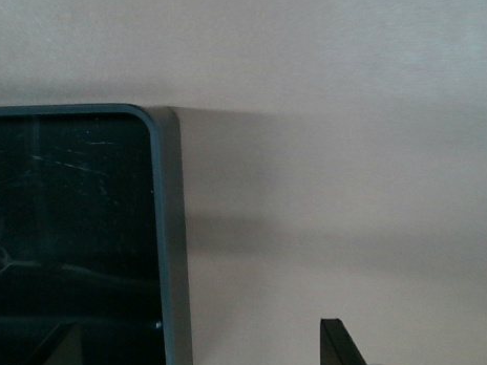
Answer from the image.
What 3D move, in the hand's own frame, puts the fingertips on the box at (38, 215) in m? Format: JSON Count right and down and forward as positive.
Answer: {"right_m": -0.12, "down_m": -0.02, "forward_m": 0.12}
